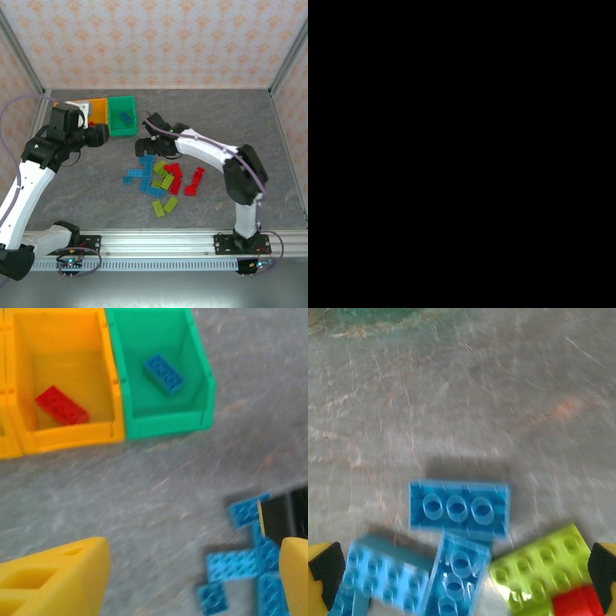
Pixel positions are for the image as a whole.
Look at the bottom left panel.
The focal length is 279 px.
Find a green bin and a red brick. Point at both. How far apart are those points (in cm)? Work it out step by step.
Green bin: at (169, 425), depth ≈ 37.4 cm
Red brick: at (61, 405), depth ≈ 36.8 cm
Gap across the image ≈ 14.5 cm
Depth gap = 37.4 - 36.8 = 0.6 cm
Total distance = √(gap across the image² + depth gap²) = √(14.5² + 0.6²) = 14.5 cm
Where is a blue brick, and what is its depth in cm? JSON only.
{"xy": [164, 372], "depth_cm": 42.4}
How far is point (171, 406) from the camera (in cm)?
42.7
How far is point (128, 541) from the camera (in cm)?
34.7
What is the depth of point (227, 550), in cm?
36.9
